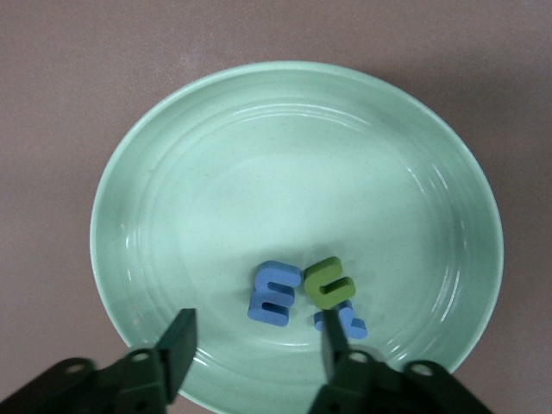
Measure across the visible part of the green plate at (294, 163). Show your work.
Actual size ≈ 19.3 cm
Opposite edges: (98, 289), (485, 178)
Size in the image = √((485 - 98)² + (289 - 178)²) = 403 px
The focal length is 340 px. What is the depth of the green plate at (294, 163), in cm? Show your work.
Depth = focal length × actual size / size in the image = 340 × 19.3 / 403 = 16.3 cm
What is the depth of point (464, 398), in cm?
9.2
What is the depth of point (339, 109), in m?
0.154
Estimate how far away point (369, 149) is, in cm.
16.2
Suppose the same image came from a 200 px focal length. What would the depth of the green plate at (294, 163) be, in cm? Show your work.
Depth = focal length × actual size / size in the image = 200 × 19.3 / 403 = 9.6 cm
